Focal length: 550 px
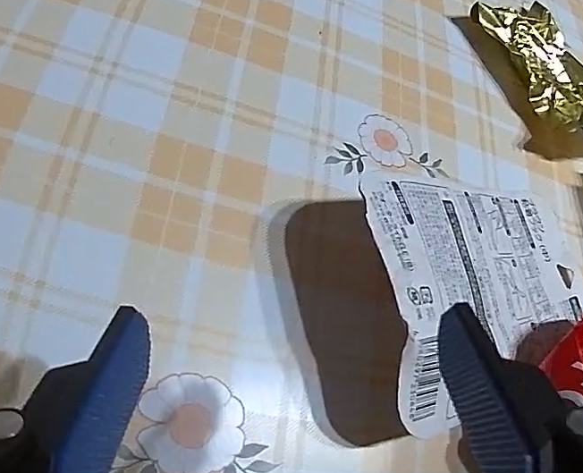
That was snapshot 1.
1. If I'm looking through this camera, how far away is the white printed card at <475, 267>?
Maybe 23.2 cm.
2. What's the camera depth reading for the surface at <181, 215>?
21.6 cm, roughly.
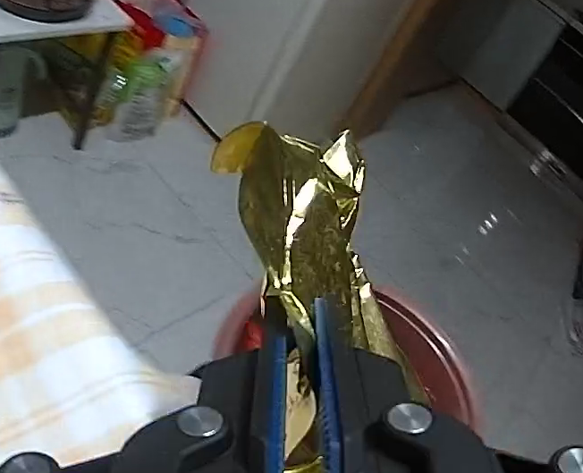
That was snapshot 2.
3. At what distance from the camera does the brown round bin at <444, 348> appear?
The camera is 53.4 cm from the brown round bin at <444, 348>.
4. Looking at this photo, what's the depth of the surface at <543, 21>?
Approximately 267.6 cm.
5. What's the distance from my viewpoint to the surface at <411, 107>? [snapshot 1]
Somewhere near 29.2 cm.
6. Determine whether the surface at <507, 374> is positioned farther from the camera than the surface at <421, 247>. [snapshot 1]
No.
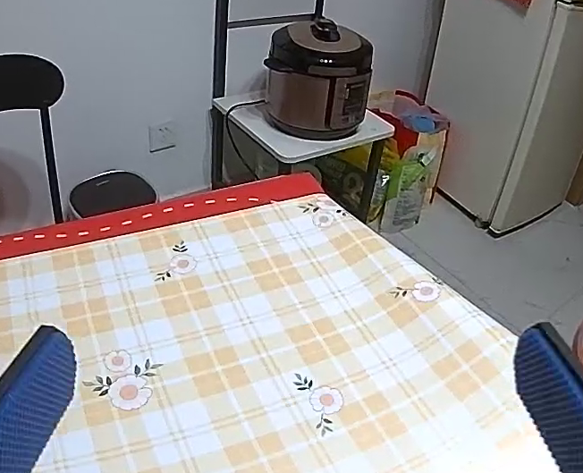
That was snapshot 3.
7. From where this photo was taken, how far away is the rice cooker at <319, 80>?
I'd say 131.2 cm.
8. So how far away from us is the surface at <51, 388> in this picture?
10.2 cm.
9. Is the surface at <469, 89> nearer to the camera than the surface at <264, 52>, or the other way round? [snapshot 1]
The surface at <264, 52> is closer to the camera.
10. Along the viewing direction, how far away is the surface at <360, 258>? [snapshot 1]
It's 24.2 cm away.
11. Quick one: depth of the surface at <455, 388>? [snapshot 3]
Roughly 49.2 cm from the viewpoint.
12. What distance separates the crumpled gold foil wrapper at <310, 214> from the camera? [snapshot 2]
The camera is 13.8 cm from the crumpled gold foil wrapper at <310, 214>.
